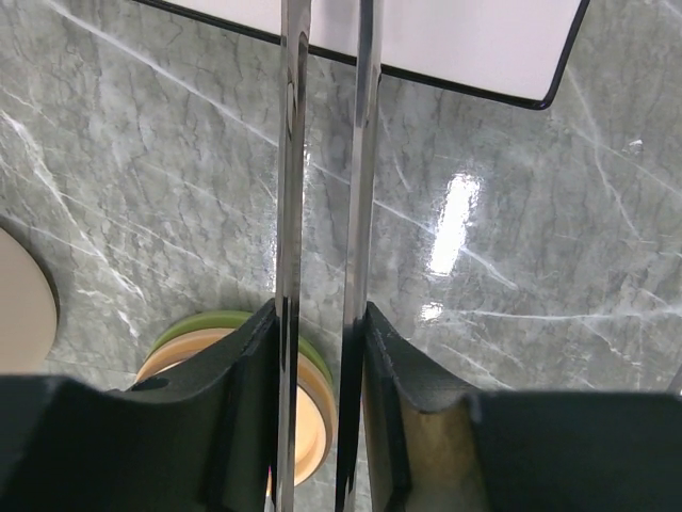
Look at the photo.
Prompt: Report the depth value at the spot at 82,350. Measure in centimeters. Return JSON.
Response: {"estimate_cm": 24.6}

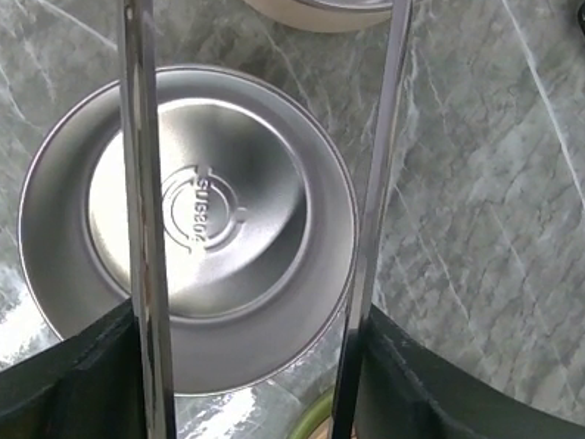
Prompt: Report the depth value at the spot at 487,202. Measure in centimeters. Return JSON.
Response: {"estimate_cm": 27.4}

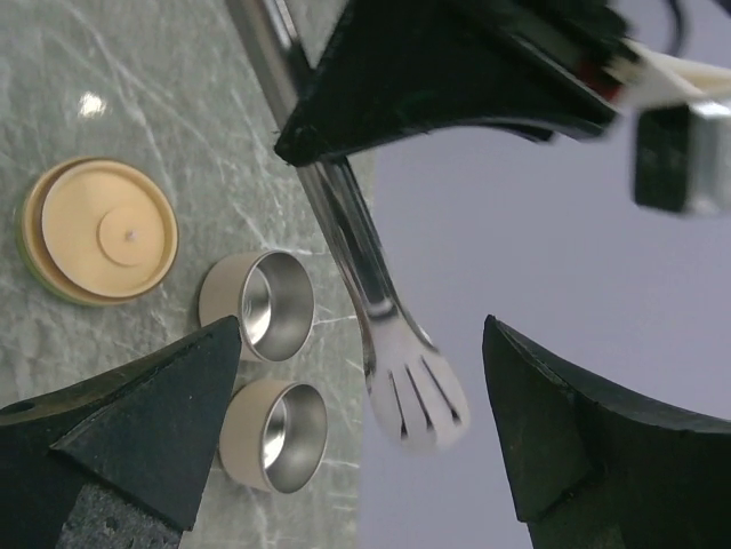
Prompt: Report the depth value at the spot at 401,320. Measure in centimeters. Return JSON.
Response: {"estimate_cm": 20.3}

